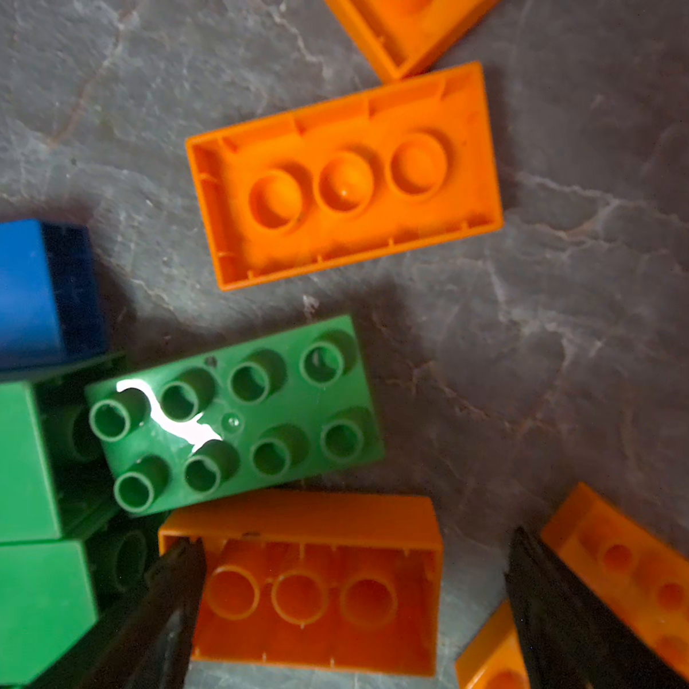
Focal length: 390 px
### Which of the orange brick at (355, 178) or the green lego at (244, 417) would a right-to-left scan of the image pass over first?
the orange brick

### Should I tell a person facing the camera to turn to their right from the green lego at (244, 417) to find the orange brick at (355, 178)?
no

